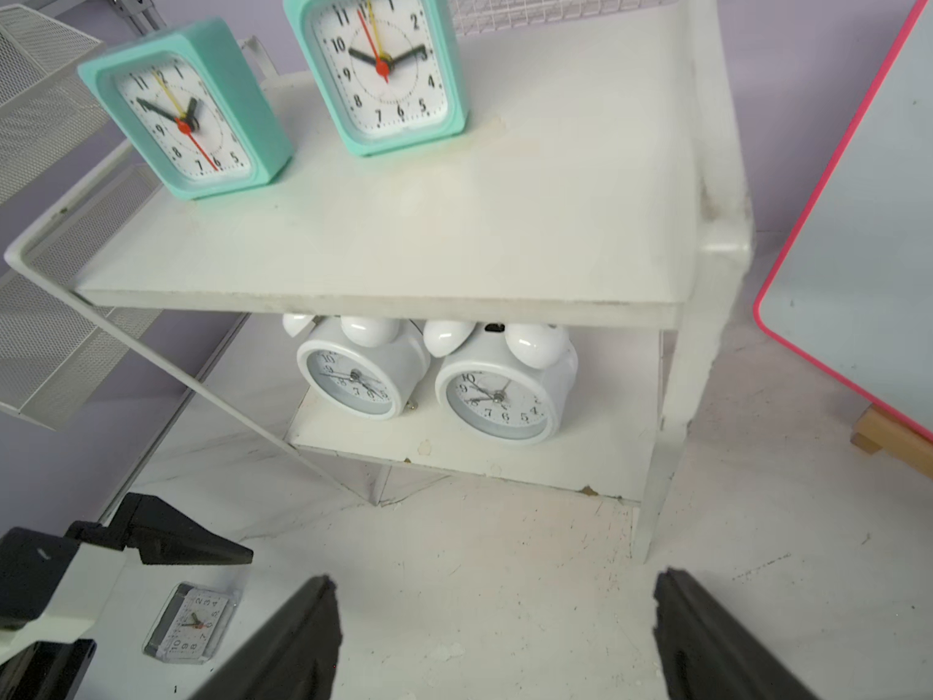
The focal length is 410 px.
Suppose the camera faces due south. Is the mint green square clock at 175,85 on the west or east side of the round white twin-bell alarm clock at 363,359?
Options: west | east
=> east
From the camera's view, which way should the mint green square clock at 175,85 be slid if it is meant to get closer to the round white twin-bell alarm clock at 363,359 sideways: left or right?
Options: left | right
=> right
